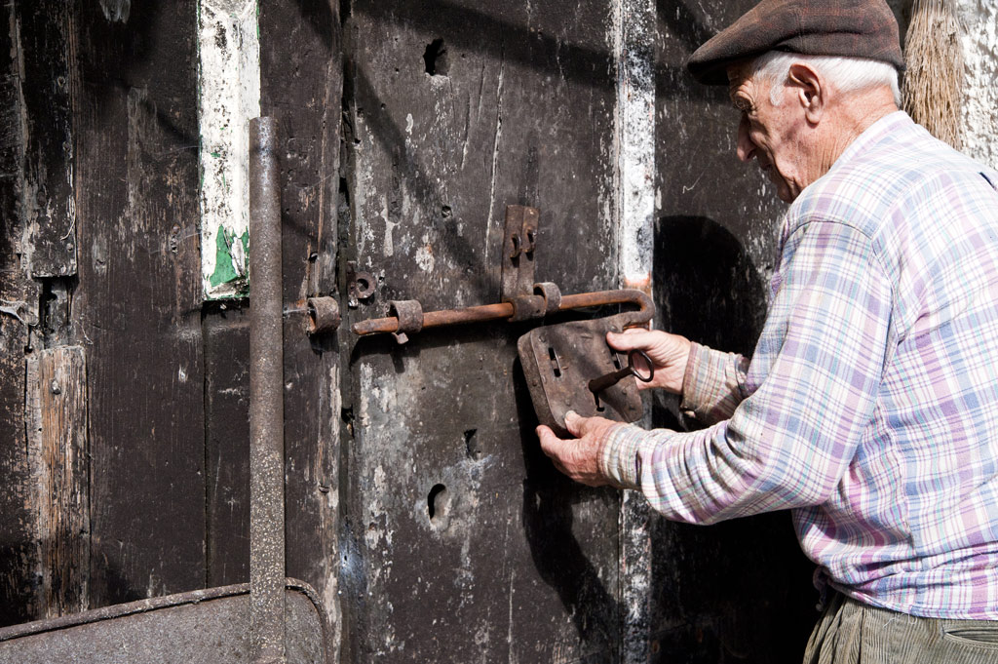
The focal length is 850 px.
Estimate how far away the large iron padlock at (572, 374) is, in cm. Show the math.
Edges: (638, 312), (540, 424)
Actual span ≈ 27.8 cm
Span in pixels = sqrt((638 - 540)^2 + (424 - 312)^2) = 149 px
Depth = focal length * actual span / span in pixels = 850 * 27.8 / 149 = 158.6 cm
